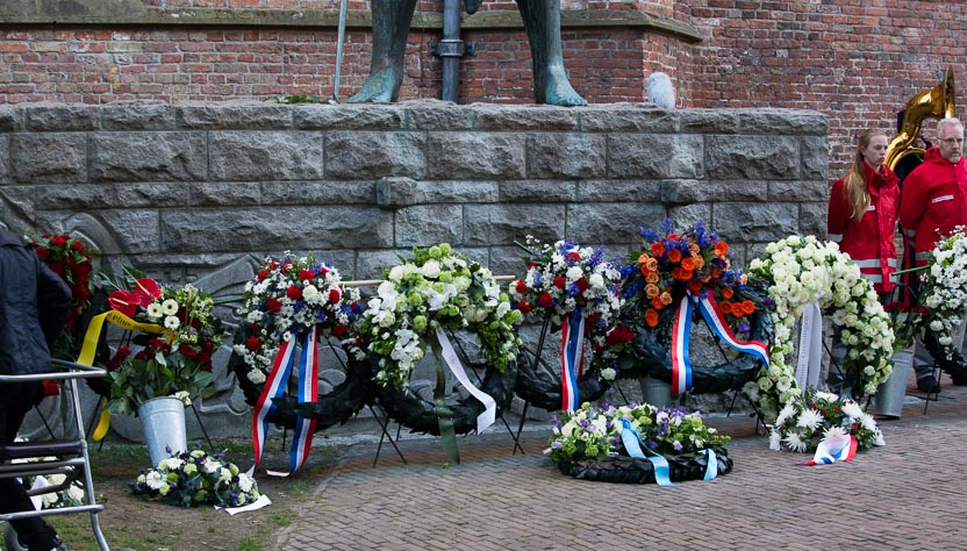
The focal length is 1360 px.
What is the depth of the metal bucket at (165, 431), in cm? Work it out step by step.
Edge pixels: (153, 398), (168, 458)
Physical size ≈ 31.6 cm
Size in the image = √((168 − 153)² + (458 − 398)²) = 62 px
Distance from the camera = focal length × physical size / size in the image = 1360 × 31.6 / 62 = 693.2 cm
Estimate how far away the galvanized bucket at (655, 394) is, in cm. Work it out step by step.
Edge pixels: (640, 391), (671, 392)
Physical size ≈ 18.2 cm
Size in the image = √((671 − 640)² + (392 − 391)²) = 31 px
Distance from the camera = focal length × physical size / size in the image = 1360 × 18.2 / 31 = 798.5 cm
